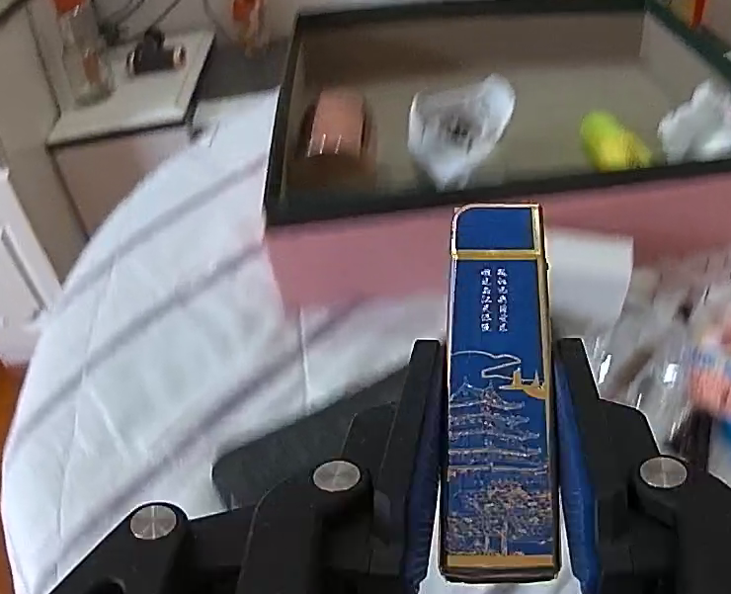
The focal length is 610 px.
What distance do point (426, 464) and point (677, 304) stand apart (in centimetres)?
20.4

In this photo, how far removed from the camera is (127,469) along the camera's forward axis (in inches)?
8.92

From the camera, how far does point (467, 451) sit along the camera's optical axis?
0.347 ft

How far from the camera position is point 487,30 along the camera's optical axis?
41.3 centimetres

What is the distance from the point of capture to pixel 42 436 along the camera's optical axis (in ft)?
0.79

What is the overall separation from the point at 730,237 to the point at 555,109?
0.519ft

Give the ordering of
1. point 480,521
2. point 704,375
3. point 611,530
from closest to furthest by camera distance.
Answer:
point 611,530, point 480,521, point 704,375

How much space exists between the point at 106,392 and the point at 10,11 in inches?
37.56

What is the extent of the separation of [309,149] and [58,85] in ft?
3.31

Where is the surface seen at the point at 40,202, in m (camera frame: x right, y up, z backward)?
(-0.608, 0.146, -1.001)

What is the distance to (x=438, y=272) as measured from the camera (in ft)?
0.89

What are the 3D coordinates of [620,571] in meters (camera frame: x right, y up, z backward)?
(0.031, -0.037, -0.069)

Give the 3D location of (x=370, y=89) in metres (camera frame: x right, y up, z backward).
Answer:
(0.001, 0.147, -0.419)

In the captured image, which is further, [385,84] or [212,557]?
[385,84]

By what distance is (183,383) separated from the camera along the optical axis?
25.6cm

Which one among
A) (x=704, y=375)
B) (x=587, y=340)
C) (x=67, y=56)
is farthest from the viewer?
(x=67, y=56)

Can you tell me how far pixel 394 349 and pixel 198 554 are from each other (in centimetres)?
18.4

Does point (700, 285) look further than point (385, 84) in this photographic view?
No

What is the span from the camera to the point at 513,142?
1.160 feet

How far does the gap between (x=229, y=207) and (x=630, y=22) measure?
332mm

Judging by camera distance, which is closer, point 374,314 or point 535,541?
point 535,541

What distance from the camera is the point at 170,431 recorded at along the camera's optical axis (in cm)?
23.9

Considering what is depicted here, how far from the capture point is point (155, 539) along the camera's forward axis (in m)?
0.08
